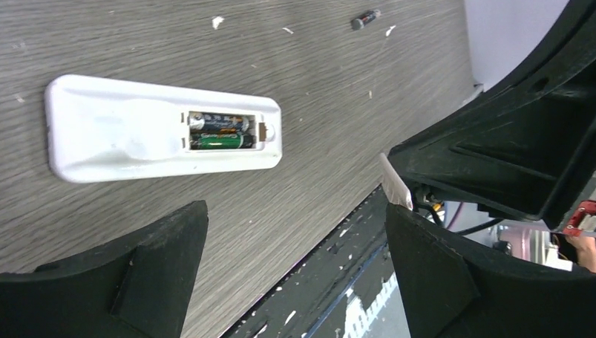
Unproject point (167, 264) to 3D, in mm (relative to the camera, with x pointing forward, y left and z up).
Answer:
(105, 43, -31)

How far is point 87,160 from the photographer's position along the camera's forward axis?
0.471ft

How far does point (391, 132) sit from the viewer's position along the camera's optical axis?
0.374 meters

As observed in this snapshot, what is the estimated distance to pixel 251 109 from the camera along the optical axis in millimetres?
205

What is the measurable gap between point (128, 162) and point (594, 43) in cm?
20.7

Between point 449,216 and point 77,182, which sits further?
point 449,216

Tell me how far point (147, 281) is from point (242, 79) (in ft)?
0.532

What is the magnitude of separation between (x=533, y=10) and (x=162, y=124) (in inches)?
24.49

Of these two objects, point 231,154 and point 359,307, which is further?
point 359,307

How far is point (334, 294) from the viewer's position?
0.302 meters

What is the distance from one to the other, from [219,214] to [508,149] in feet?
0.565

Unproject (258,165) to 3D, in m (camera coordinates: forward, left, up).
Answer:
(0.215, 0.026, 0.002)

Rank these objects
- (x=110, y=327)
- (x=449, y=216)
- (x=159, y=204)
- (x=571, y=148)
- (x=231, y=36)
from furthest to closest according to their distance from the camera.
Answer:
(x=449, y=216) → (x=231, y=36) → (x=159, y=204) → (x=571, y=148) → (x=110, y=327)

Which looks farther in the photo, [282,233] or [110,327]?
[282,233]

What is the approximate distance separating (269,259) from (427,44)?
0.368 meters

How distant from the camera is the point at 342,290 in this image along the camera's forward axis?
31.1 centimetres

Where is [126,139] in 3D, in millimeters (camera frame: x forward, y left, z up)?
(153, 82, 14)

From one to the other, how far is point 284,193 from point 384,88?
18.7 centimetres

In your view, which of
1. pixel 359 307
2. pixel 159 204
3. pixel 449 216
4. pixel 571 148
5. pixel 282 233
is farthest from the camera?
pixel 449 216

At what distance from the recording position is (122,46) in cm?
16.9

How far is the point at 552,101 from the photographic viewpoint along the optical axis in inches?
5.63

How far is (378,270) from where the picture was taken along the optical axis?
35.6 cm

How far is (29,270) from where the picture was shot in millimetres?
144
